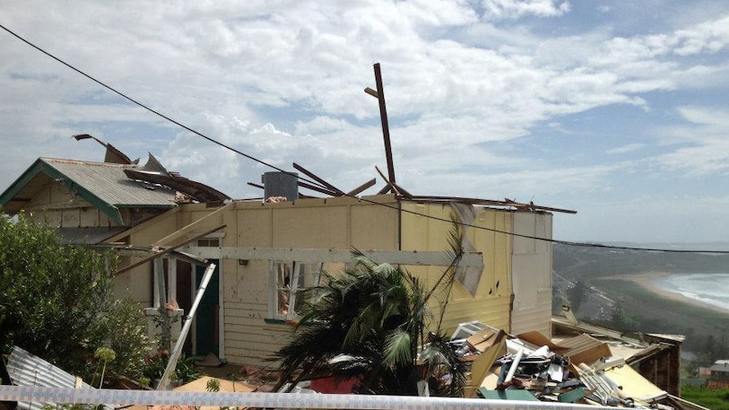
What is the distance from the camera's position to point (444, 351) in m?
7.32

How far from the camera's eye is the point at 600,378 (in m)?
9.90

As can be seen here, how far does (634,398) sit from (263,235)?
717 cm

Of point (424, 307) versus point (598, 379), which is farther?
point (598, 379)

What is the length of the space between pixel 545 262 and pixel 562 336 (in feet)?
9.38

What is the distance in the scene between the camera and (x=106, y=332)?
9.13m

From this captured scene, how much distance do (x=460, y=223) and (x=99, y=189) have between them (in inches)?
297

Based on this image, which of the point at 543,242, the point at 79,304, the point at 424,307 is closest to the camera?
the point at 424,307

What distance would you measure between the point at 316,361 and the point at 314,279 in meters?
4.21

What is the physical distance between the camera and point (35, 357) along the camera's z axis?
317 inches

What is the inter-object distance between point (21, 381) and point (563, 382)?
7197mm

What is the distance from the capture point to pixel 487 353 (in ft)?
27.9

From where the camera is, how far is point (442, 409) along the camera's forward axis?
455 centimetres

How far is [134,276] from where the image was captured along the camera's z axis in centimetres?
1299

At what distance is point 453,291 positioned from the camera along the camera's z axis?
11769 millimetres

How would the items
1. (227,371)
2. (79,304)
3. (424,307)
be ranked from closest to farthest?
1. (424,307)
2. (79,304)
3. (227,371)

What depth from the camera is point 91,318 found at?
9038 millimetres

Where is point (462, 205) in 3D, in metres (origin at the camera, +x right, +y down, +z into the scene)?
(1.83, 0.00, 11.96)

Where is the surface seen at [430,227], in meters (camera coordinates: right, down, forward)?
(1.19, 0.40, 11.43)

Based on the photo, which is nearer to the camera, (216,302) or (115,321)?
(115,321)

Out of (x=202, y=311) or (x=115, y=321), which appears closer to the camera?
(x=115, y=321)

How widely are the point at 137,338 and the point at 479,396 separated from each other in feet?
16.8

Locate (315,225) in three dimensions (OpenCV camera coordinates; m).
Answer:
(-0.93, 0.39, 12.03)
